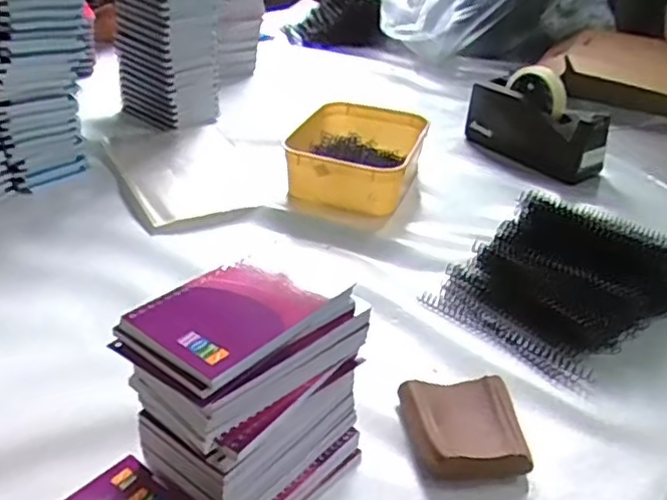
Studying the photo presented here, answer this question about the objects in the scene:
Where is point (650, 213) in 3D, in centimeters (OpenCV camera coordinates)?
(47.2, -5.5, 95.9)

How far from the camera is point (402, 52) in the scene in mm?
1430

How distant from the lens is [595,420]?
0.532 meters

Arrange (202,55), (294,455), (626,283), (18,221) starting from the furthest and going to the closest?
(202,55) > (18,221) > (626,283) > (294,455)

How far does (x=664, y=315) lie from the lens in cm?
66.0

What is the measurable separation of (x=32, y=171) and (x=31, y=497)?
0.501m

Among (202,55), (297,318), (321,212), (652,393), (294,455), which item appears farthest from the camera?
(202,55)

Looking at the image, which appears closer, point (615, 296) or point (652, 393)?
point (652, 393)

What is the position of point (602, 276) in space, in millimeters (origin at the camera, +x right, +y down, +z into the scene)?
(262, 26, 627)

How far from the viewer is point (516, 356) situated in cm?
59.0

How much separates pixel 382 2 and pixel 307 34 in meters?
0.199

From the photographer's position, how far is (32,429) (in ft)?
1.606

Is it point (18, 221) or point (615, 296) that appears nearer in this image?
point (615, 296)

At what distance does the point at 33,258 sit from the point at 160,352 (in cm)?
38.4

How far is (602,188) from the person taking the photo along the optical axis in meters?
0.937

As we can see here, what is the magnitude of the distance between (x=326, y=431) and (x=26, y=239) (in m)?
0.434

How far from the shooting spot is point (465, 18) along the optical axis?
4.837ft

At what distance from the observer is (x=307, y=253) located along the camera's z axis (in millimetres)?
742

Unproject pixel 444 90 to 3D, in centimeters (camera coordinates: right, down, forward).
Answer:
(22.7, -32.6, 131.7)

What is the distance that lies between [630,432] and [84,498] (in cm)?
41.1

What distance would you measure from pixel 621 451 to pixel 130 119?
2.886ft

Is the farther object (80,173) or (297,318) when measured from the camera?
(80,173)

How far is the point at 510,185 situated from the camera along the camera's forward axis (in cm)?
89.6
